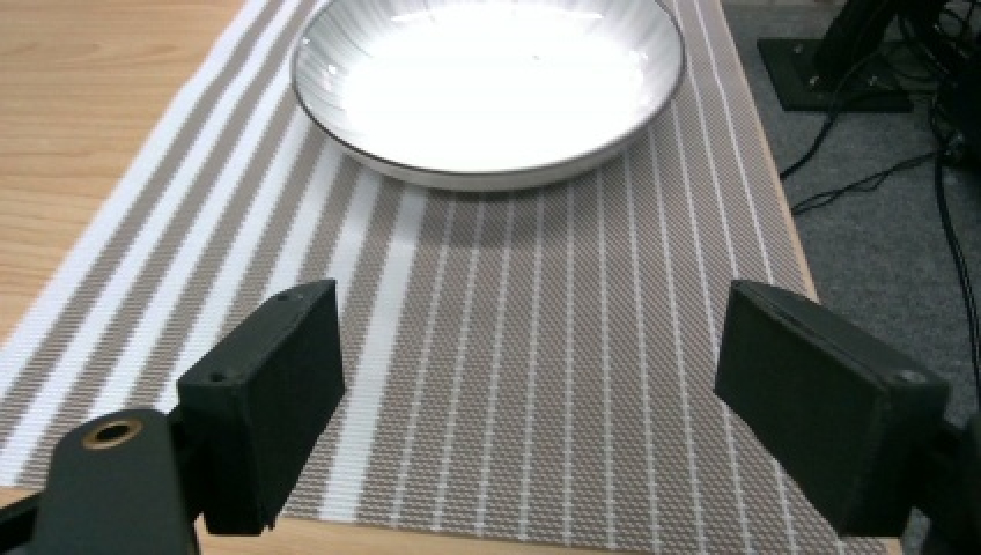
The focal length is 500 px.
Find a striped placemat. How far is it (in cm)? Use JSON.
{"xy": [533, 426], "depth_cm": 16.4}
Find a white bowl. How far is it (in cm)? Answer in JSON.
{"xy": [482, 95], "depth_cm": 25.6}
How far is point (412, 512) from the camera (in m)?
0.151
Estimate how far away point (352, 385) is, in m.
0.175
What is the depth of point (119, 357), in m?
0.185
